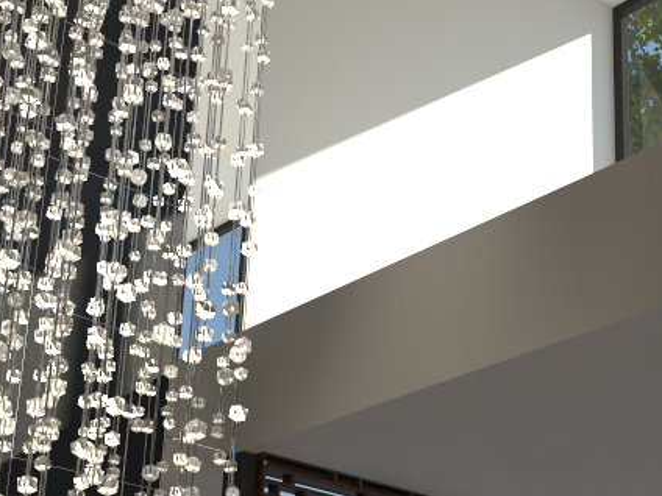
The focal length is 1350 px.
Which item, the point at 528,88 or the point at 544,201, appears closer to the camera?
the point at 544,201

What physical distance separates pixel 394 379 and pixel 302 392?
507 mm

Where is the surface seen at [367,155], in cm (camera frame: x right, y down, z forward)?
(17, -40, 604)

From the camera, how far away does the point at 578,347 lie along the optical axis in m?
3.93

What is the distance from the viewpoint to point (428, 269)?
4.49m

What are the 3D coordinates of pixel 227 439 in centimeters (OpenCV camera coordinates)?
(-39, 72, 507)

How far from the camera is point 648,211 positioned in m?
3.78

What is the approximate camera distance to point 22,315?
3.69 meters

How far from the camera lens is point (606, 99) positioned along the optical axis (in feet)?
24.3

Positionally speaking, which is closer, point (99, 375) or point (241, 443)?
point (99, 375)

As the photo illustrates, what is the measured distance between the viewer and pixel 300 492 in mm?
5078

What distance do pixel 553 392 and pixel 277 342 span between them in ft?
3.97

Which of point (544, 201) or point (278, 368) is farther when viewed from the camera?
point (278, 368)

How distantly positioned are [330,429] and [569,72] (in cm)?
320

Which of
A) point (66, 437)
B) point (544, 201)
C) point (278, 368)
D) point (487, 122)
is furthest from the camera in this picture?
point (487, 122)

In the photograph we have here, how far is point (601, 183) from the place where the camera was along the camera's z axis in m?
3.97

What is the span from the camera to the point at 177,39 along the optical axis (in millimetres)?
3737

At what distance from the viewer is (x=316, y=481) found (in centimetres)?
513

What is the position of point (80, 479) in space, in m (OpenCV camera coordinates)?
(-0.58, 0.54, 3.14)

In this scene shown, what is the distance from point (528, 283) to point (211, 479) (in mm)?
1560

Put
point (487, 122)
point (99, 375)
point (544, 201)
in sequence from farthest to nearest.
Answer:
point (487, 122) > point (544, 201) > point (99, 375)

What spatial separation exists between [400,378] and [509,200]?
2355mm

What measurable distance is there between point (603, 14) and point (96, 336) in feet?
16.5
